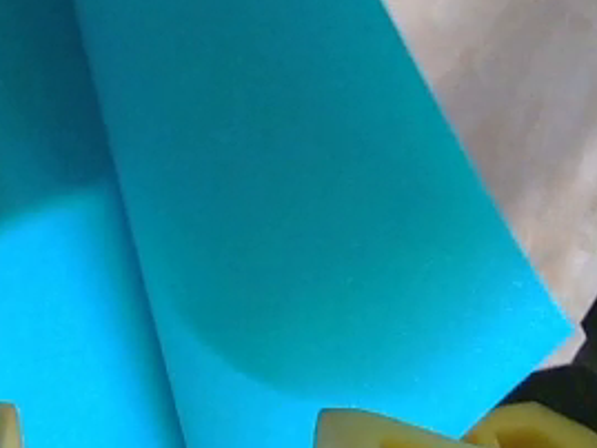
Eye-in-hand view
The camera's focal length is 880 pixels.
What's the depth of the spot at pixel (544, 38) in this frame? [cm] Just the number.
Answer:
21.8
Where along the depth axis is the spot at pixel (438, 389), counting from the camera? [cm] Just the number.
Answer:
10.2
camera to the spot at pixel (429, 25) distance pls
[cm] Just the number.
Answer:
16.6
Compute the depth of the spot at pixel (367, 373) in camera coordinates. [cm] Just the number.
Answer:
10.2
